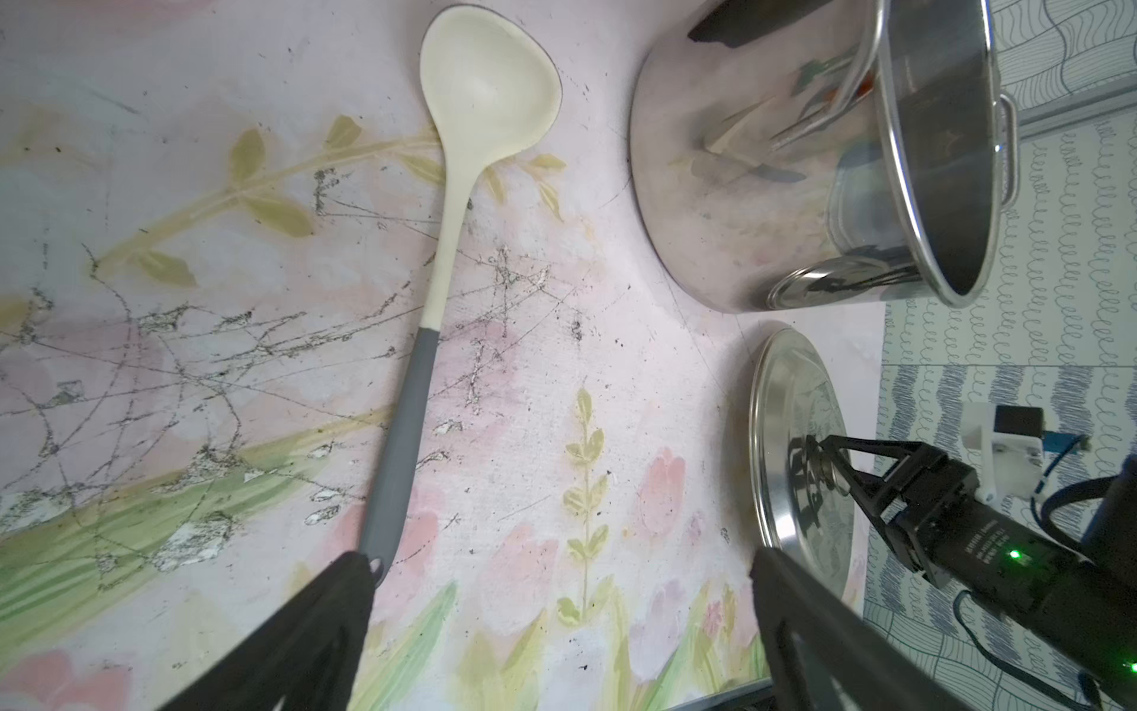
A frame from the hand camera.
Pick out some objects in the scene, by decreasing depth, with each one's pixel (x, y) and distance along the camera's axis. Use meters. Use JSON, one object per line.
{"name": "white ladle", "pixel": [491, 92], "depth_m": 0.243}
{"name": "stainless steel pot", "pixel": [784, 154], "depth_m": 0.221}

